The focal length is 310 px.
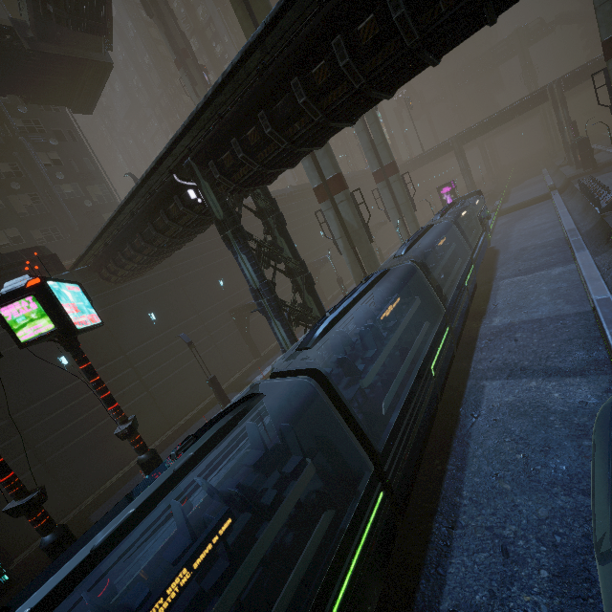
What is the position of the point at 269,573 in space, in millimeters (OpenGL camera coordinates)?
(-810, -5879, -6730)

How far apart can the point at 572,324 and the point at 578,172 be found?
38.8 metres

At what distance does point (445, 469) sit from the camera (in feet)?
32.8

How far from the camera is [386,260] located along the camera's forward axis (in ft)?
140

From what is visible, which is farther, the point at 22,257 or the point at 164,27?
the point at 164,27

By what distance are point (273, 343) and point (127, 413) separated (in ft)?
43.4

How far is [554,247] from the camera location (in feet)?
75.8

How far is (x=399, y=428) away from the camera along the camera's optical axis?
846cm

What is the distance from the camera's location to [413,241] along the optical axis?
50.9ft

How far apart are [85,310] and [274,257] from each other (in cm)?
684

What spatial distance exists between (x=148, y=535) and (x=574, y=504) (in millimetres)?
13970

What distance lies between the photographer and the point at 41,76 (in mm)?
22328

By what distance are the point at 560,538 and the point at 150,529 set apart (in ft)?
44.2

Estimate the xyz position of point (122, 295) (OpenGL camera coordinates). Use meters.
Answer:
(-12.22, 0.67, -20.42)

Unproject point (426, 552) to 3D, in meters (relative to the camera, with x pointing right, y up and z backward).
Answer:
(3.16, -6.44, -8.00)

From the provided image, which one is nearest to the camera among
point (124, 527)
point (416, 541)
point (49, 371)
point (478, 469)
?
point (124, 527)

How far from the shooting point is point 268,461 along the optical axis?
7250 mm

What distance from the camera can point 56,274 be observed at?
18094 mm

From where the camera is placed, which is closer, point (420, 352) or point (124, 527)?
point (124, 527)

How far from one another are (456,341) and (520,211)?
113ft

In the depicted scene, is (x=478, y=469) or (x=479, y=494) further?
(x=478, y=469)

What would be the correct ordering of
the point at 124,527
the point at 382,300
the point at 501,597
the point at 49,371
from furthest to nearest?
the point at 49,371 → the point at 382,300 → the point at 501,597 → the point at 124,527

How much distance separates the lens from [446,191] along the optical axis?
133 feet
